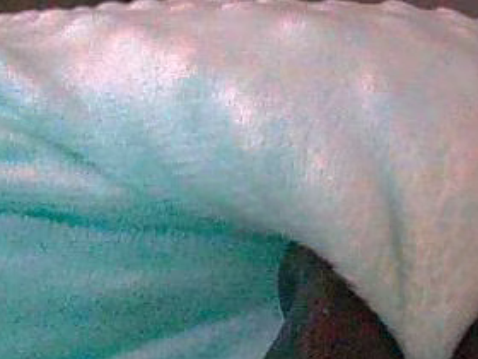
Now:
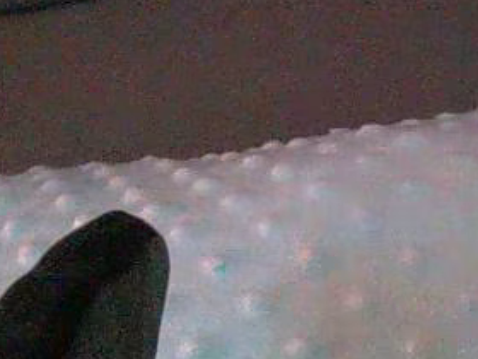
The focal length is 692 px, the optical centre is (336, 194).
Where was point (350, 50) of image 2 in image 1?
hidden
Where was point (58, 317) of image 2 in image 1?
on the gripper
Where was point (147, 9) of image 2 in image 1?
hidden
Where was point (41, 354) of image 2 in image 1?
on the gripper
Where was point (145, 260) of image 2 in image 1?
on the gripper
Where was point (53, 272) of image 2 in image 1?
on the gripper
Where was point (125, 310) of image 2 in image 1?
on the gripper
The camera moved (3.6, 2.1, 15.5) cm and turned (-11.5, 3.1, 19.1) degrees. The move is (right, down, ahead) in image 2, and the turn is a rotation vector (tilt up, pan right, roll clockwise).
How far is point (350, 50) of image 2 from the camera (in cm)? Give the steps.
Same point in image 1: hidden, so can't triangulate
Estimated depth ≈ 39.6 cm
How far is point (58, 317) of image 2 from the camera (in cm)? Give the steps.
Same point in image 1: it moves with the camera, so can't triangulate
Estimated depth ≈ 7.1 cm
